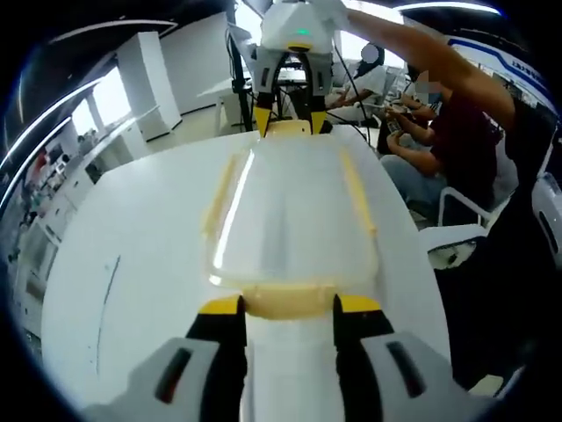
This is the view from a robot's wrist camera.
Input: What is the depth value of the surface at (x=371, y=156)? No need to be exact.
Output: The depth is 39 centimeters.
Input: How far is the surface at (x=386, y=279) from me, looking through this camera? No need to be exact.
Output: Looks like 21 centimeters.
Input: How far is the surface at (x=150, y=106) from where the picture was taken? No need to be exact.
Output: That's 268 centimeters.
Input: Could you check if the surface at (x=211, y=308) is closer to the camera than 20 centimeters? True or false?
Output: True.
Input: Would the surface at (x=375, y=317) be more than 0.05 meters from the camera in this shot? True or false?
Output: True.
